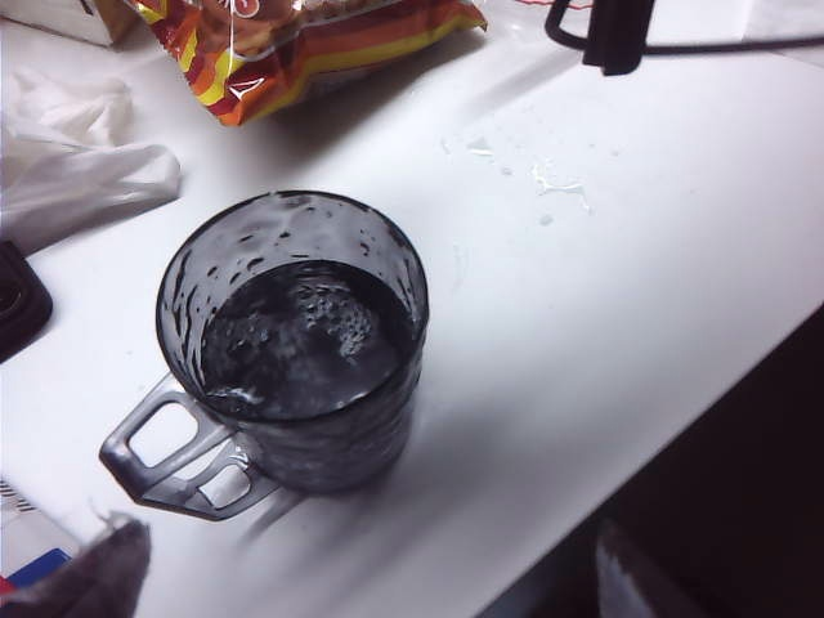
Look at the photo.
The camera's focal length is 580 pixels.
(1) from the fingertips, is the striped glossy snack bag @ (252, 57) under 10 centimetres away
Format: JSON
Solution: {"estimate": false}
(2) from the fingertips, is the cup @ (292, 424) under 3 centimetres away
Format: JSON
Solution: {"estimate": false}
